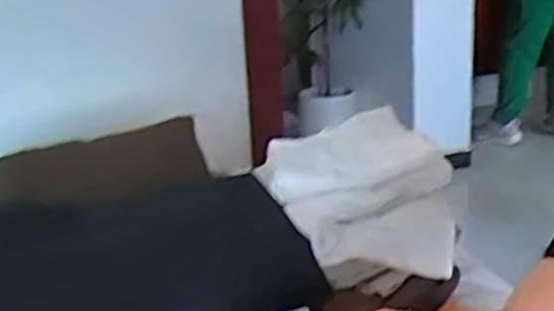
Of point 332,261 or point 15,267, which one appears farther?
point 332,261

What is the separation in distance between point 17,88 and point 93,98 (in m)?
0.17

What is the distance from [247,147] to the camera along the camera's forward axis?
1.67 m

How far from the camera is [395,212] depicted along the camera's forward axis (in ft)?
2.24

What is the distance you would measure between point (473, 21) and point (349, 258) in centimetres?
239.3

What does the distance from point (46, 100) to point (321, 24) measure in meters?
1.97

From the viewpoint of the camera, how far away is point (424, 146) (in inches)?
27.06

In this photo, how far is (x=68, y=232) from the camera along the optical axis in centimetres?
51.3

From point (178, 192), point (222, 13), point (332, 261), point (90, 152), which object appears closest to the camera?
point (178, 192)

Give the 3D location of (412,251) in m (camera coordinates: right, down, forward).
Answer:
(0.126, 0.089, 0.658)

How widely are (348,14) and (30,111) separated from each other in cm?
199.9

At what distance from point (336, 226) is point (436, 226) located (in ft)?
0.33

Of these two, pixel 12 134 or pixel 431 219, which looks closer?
pixel 431 219

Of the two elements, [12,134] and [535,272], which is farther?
[12,134]

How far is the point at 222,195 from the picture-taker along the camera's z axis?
0.56 metres

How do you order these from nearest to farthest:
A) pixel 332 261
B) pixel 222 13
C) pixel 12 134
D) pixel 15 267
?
1. pixel 15 267
2. pixel 332 261
3. pixel 12 134
4. pixel 222 13

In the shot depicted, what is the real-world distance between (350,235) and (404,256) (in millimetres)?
53

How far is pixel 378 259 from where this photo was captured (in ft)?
2.14

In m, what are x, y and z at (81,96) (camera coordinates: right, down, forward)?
(-0.319, -0.097, 1.149)

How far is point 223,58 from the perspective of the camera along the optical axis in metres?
1.40

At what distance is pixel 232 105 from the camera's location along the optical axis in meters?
1.55

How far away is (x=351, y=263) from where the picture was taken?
64.7 centimetres

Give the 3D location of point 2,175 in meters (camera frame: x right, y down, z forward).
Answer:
(-0.286, 0.021, 0.730)
